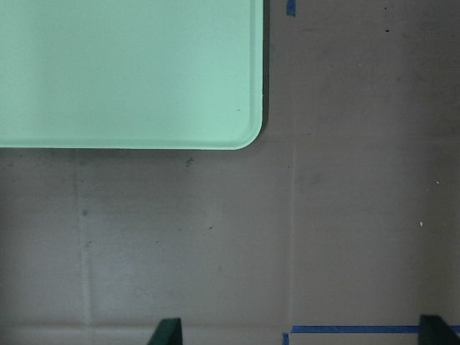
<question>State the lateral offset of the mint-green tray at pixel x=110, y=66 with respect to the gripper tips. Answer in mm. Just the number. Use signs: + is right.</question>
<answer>-191</answer>
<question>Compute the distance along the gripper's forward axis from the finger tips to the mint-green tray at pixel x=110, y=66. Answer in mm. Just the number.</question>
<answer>288</answer>
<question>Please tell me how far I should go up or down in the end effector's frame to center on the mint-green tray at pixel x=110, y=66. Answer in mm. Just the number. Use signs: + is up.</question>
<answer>163</answer>
